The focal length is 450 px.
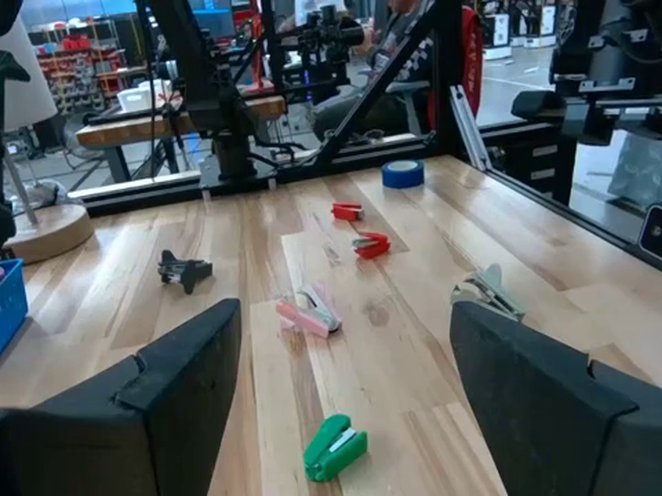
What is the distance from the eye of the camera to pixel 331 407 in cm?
30.5

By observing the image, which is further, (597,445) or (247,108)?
(247,108)

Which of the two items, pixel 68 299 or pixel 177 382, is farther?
pixel 68 299

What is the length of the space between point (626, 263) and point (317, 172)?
0.473 metres

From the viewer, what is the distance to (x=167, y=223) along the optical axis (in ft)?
2.154

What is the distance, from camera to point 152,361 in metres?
0.072

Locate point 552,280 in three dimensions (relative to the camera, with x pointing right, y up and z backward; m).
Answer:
(0.201, -0.030, -0.413)

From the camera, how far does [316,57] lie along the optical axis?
73.07 inches

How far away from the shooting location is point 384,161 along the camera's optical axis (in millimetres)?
782

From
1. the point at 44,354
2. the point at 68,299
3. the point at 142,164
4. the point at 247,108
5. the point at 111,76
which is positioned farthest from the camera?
the point at 111,76

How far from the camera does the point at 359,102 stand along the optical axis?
2.359 ft

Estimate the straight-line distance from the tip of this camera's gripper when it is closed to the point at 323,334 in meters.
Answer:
0.272

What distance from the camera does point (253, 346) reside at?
1.226 feet

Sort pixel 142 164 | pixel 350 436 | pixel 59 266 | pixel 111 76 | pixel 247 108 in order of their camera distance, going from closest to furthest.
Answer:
pixel 350 436, pixel 59 266, pixel 247 108, pixel 142 164, pixel 111 76

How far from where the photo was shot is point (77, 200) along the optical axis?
0.705 meters

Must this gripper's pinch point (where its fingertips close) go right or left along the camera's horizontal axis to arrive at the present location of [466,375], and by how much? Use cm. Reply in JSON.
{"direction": "right", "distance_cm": 2.5}

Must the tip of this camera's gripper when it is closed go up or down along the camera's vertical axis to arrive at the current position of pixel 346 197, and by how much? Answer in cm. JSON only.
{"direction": "up", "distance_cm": 9.4}

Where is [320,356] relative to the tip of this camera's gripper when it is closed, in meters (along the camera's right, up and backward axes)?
(-0.014, -0.066, -0.244)

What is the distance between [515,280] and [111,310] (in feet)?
1.314

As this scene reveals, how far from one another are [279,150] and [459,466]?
651 mm

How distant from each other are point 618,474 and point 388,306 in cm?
34.7

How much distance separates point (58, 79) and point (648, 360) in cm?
433.1

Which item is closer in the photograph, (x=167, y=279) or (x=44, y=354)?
(x=44, y=354)

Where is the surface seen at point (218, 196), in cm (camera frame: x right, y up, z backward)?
(-18.8, 8.6, -73.7)

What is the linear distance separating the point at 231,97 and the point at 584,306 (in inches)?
21.30

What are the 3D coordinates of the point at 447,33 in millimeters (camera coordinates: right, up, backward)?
(181, 335, -705)

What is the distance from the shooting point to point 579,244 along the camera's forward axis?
466 mm
